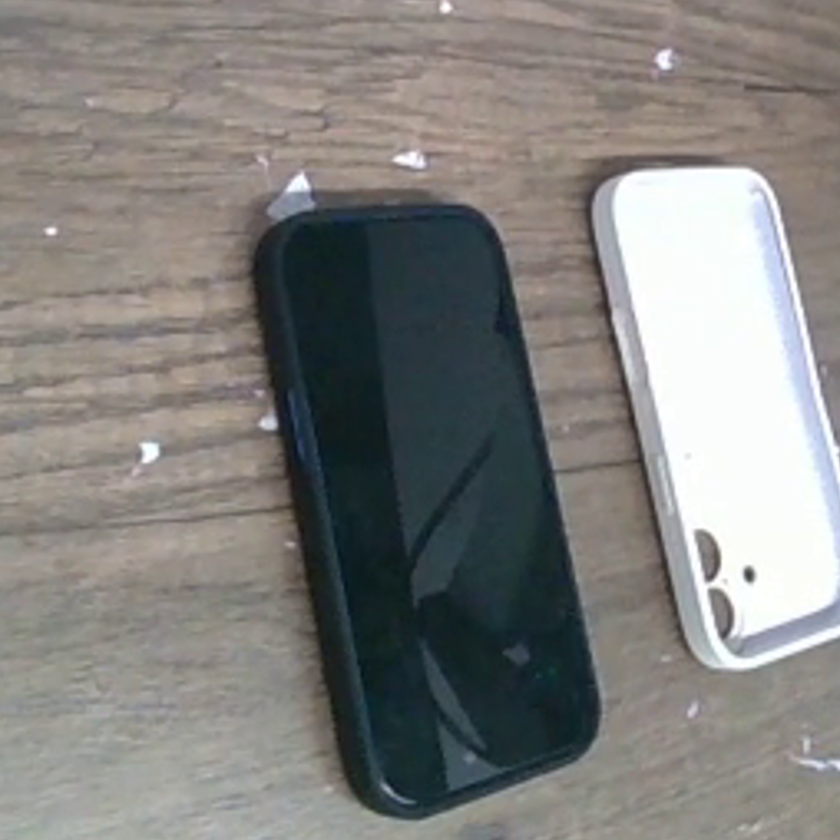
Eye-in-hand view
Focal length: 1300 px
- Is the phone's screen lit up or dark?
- The phone's screen is dark.
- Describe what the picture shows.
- A black phone and an empty white phone case lie on a worn wooden surface scattered with small white flakes.
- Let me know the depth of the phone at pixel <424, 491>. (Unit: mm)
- 332 millimetres.
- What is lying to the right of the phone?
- A white phone case is to the right of it.
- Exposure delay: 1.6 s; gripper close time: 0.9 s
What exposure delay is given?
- 1.6 s
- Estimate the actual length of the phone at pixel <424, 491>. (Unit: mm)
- 152 millimetres.
